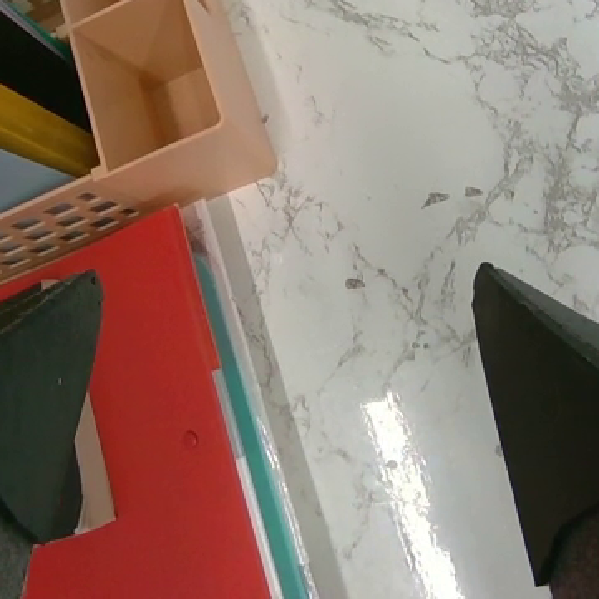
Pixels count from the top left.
Trimming a strip off just one side edge, which side, right or left, would you crop to cut out the red plastic folder near column 180, row 541 but keep the bare marble near column 523, row 20?
A) right B) left
Answer:
B) left
If the bare marble near column 523, row 20 were slid straight up to the top edge of the photo, would it still be in the left half?
A) yes B) no
Answer:
B) no
A graduated filter darkens the photo progressively toward its bottom edge. Which of the bare marble near column 523, row 20 or the red plastic folder near column 180, row 541 gets darkened more?
A) the red plastic folder B) the bare marble
Answer:
A) the red plastic folder
Where would you grab the red plastic folder near column 180, row 541, its left or right side, to pull it out toward the nearest side edge of the image?
A) right B) left
Answer:
B) left
